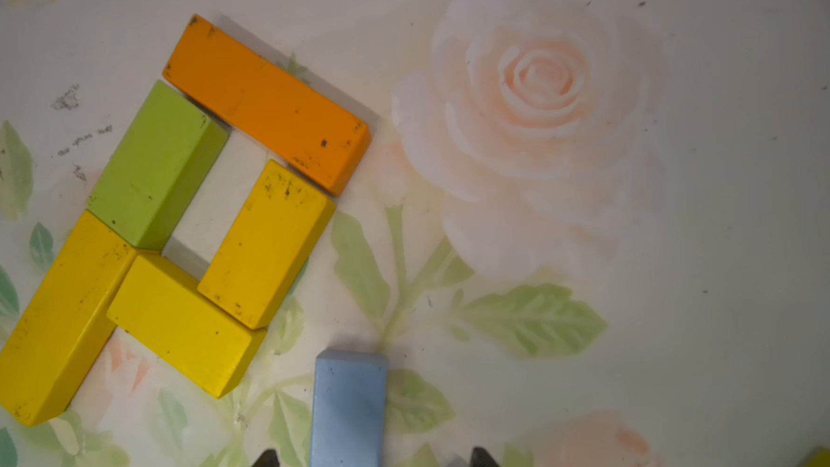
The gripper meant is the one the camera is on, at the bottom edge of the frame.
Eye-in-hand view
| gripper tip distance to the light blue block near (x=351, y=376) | 3.5cm. |
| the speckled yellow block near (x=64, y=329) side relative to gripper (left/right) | Left. |
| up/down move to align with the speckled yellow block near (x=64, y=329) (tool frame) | Up by 0.6cm. |
